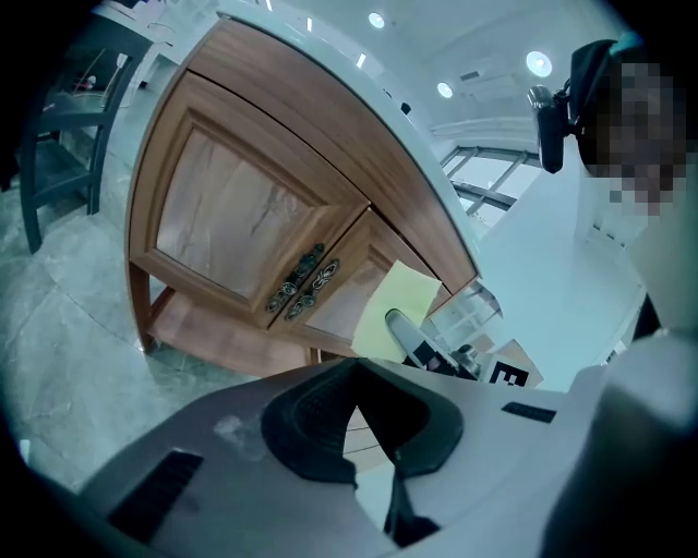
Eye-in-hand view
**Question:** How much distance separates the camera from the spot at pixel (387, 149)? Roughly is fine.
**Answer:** 16 centimeters

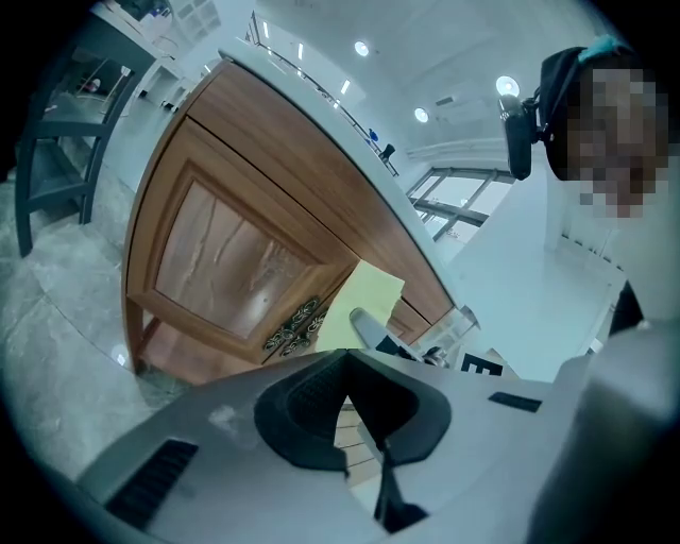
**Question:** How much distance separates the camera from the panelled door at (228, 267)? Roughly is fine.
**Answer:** 18 centimeters

